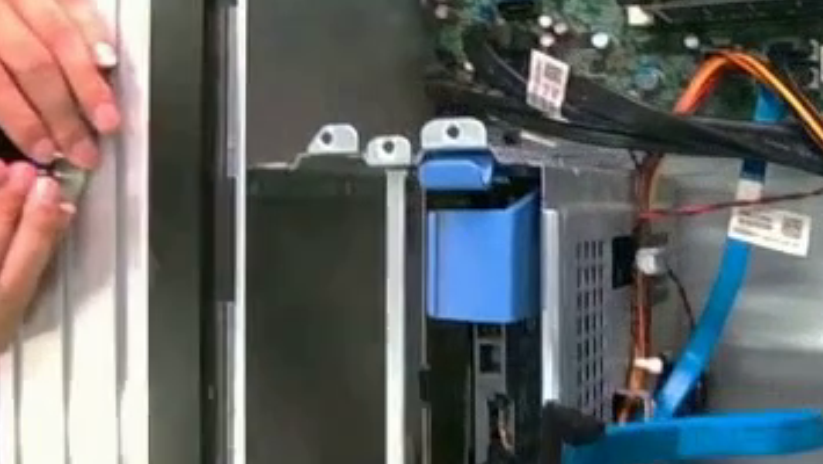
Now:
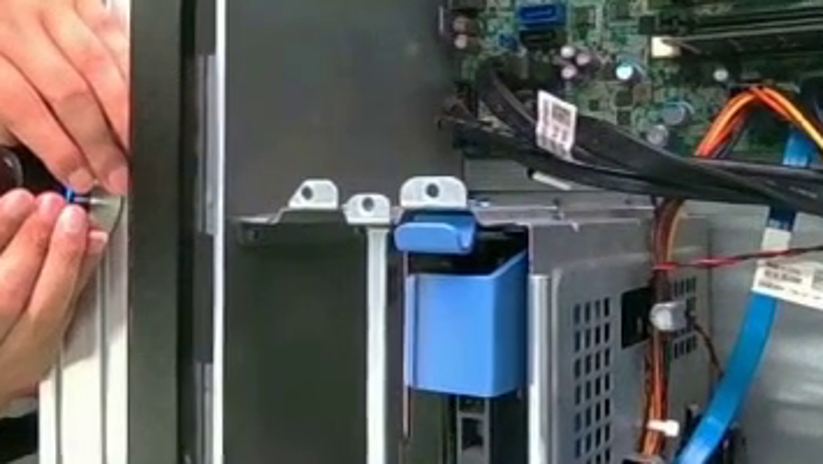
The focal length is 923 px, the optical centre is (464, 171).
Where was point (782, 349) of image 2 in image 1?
[746, 297]
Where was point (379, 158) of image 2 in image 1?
[370, 120]
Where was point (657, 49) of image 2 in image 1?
[633, 18]
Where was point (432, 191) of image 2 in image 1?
[452, 132]
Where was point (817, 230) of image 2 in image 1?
[785, 182]
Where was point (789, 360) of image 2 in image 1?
[752, 309]
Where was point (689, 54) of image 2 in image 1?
[662, 23]
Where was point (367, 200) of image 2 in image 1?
[387, 143]
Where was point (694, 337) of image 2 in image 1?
[668, 287]
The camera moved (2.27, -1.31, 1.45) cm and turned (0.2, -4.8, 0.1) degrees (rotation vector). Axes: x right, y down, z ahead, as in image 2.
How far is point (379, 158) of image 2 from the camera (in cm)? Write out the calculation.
In image 1: (370, 120)
Lens distortion: small
Corrected for the turn = (370, 120) rotated by (-0.2, 4.8, -0.1) degrees = (448, 124)
Disparity in x = 448 - 379 = 69 px
Pixels from centre = 448 - 464 = -16 px
Depth = (focal length * move right - pixels from centre * move ahead) / disparity = (923 * 2.27 - (-16) * 1.45) / 69 = (2095.21 - (-23.2)) / 69 = 2118.41 / 69 = 30.7 cm
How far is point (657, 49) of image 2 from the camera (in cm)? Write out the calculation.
In image 1: (633, 18)
Lens distortion: small
Corrected for the turn = (633, 18) rotated by (-0.2, 4.8, -0.1) degrees = (714, 18)
Disparity in x = 714 - 657 = 57 px
Pixels from centre = 714 - 464 = 250 px
Depth = (focal length * move right - pixels from centre * move ahead) / disparity = (923 * 2.27 - 250 * 1.45) / 57 = (2095.21 - 362.5) / 57 = 1732.71 / 57 = 30.4 cm
